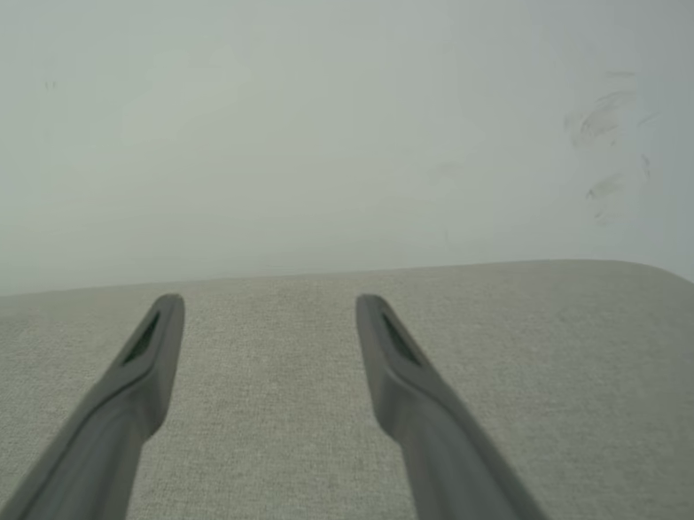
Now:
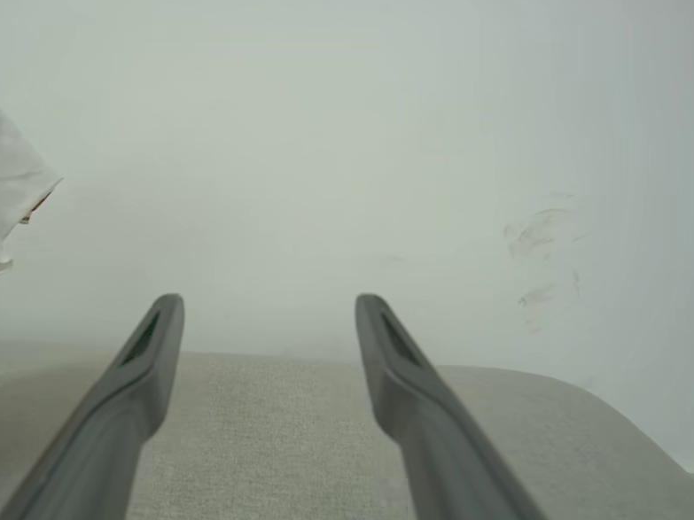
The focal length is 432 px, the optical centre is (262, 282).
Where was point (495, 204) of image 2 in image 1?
[552, 95]
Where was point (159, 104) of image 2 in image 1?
[202, 48]
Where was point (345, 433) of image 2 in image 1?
[417, 319]
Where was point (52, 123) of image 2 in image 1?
[108, 85]
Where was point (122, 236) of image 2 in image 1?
[185, 183]
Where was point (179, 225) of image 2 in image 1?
[236, 164]
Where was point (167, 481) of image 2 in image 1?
[264, 365]
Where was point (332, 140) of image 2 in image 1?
[375, 54]
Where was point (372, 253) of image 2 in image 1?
[427, 165]
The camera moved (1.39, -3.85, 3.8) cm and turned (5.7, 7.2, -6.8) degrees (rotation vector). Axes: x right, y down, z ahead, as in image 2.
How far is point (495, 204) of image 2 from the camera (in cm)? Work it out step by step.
Match in image 1: (552, 95)
Lens distortion: too large to triangulate
Estimated depth ≈ 56.7 cm
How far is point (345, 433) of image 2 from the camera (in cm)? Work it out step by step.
Match in image 1: (417, 319)
Lens distortion: small
Without the rotation = (417, 319) rotated by (-5.7, -7.2, 6.8) degrees = (352, 375)
Shift in y = 375 − 433 = -58 px
Pixels from centre = 375 − 282 = 93 px
Depth = (focal length × move down − pixels from centre × move ahead) ÷ shift = (432 × (-3.85) − 93 × 3.8) ÷ (-58) = (-1663.2 − 353.4) ÷ (-58) = -2016.6 ÷ (-58) = 34.8 cm
